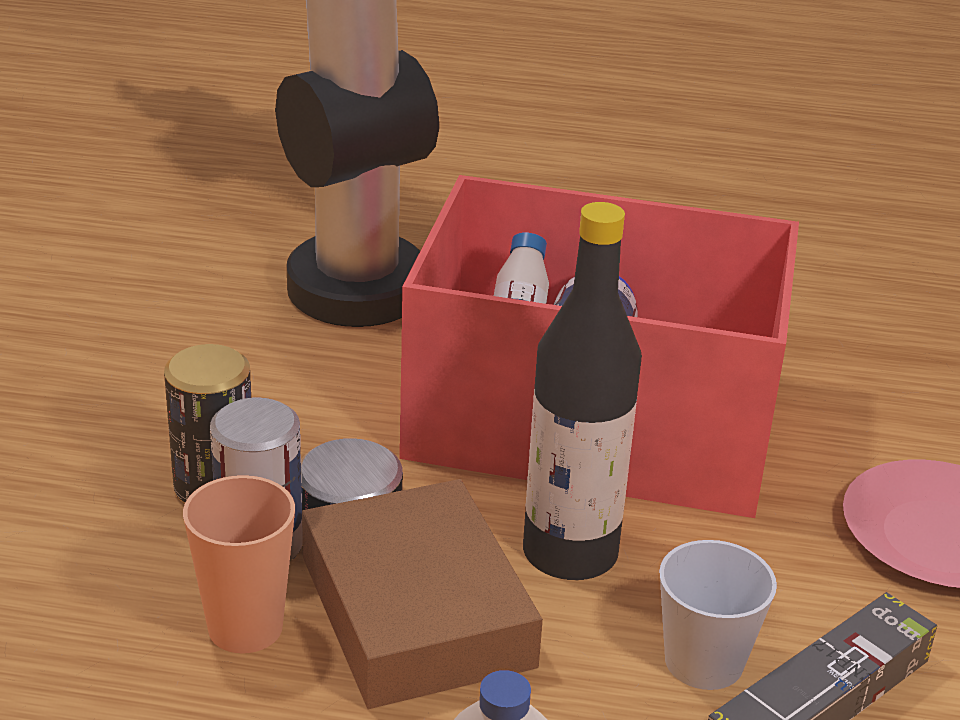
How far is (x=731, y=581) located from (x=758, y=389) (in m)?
0.162

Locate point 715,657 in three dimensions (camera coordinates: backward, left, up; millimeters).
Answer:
(-1113, -164, -208)

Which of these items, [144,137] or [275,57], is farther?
[275,57]

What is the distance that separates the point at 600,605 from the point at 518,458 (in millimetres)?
165

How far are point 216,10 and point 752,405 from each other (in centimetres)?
119.6

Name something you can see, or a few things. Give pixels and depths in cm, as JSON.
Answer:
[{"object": "bottle", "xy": [583, 414], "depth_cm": 114.3}, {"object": "cup", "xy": [241, 569], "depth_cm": 109.3}]

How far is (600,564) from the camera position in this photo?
122.9 centimetres

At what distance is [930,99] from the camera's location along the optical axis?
201.7 cm

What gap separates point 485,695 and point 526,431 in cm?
39.7

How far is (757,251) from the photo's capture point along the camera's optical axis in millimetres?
1388

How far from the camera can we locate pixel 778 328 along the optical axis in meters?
1.250

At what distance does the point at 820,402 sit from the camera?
1.445 meters

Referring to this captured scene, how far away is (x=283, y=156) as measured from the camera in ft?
5.934

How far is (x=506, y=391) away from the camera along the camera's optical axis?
128.7cm

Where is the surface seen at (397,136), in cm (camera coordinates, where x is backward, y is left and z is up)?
(-143.8, 7.4, 20.2)

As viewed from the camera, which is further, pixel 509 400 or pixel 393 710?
pixel 509 400

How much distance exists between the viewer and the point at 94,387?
1.417 metres

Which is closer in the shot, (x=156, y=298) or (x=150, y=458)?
(x=150, y=458)
